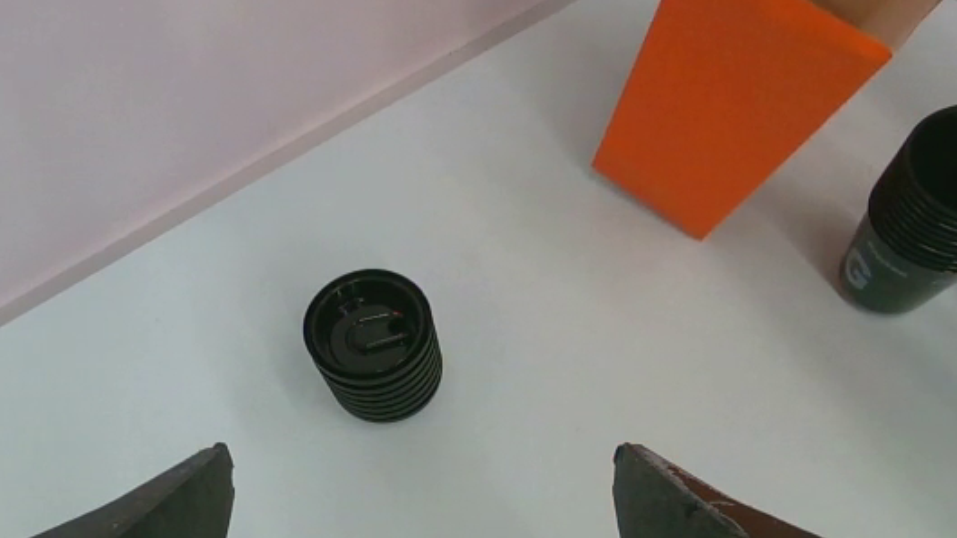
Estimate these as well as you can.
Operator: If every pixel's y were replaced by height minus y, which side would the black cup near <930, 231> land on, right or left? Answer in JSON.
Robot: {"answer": "right"}
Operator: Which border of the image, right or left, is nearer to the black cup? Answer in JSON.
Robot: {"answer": "right"}
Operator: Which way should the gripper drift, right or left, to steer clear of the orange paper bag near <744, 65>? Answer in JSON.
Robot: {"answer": "left"}
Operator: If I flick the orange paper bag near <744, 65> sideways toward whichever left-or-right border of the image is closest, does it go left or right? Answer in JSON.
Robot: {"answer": "right"}
